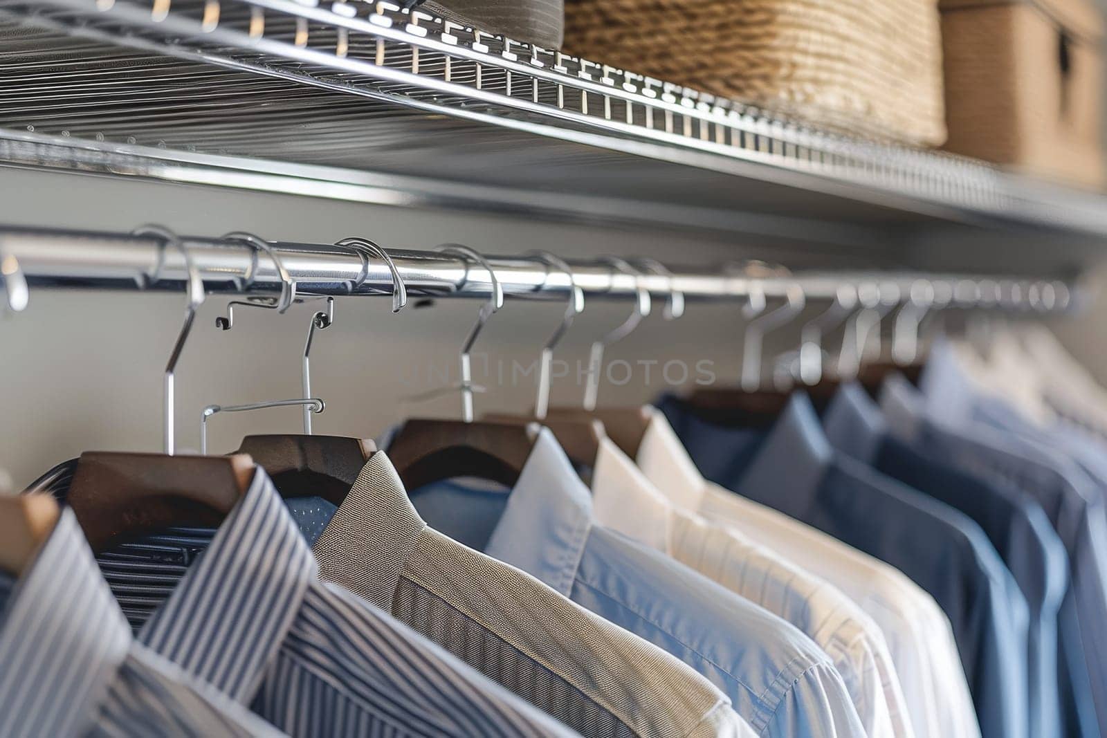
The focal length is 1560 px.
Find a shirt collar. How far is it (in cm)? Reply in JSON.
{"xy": [238, 597], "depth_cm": 60.4}
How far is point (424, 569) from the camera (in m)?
0.688
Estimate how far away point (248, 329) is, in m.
0.850
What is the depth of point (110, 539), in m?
0.663
